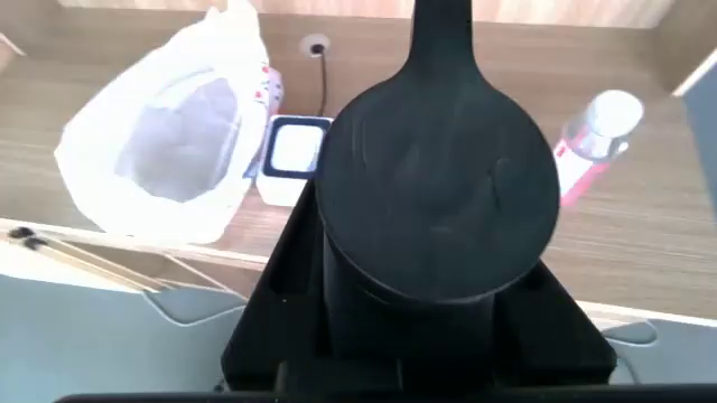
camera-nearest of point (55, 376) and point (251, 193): Point (251, 193)
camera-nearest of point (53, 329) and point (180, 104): Point (180, 104)
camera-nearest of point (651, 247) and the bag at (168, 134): Point (651, 247)
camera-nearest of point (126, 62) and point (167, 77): Point (167, 77)
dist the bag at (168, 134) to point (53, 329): 98.3 cm
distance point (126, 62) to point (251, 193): 37.7 cm
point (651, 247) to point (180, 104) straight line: 70.2 cm
